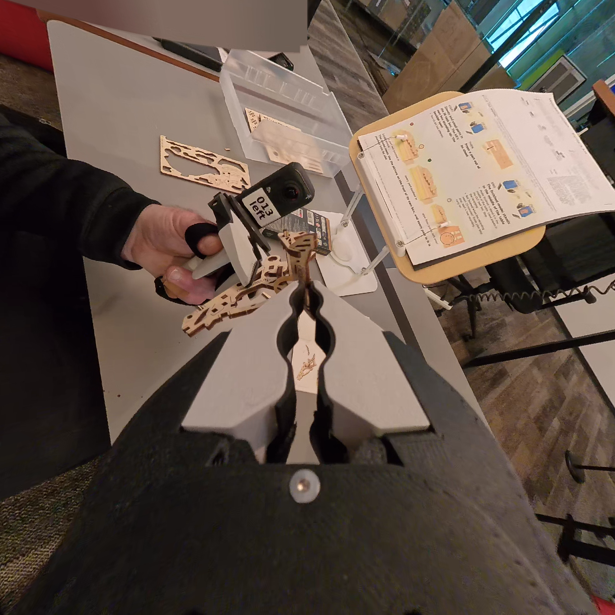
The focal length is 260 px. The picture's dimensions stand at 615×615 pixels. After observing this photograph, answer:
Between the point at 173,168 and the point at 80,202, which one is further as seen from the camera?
the point at 173,168

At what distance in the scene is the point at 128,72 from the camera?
49.3 cm

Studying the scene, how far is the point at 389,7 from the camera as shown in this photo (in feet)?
13.197

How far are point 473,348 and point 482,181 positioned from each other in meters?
2.045

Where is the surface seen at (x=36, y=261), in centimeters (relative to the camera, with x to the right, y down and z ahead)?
(-32.9, -5.6, 31.4)

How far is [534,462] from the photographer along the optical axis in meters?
1.958

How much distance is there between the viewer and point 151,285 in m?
0.371

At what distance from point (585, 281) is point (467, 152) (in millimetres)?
1964

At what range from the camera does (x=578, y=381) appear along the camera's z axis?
3.136 metres

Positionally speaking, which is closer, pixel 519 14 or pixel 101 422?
pixel 101 422

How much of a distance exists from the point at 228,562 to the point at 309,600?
0.013 m

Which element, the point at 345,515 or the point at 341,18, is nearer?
the point at 345,515

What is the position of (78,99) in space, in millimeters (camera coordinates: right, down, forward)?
(-372, -339, 420)

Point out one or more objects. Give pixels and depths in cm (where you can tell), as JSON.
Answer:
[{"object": "punched-out wooden sheet", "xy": [203, 166], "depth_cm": 50.6}, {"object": "clear plastic tray", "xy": [282, 110]}, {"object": "grey table", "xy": [126, 110], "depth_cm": 46.0}, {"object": "small dark box", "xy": [309, 229]}, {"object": "instruction sheet", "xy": [466, 166], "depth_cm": 45.1}]

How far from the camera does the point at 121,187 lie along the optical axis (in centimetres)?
26.5

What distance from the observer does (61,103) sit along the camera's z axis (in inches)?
15.83

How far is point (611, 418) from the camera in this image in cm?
322.1

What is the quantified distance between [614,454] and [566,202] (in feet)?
13.890
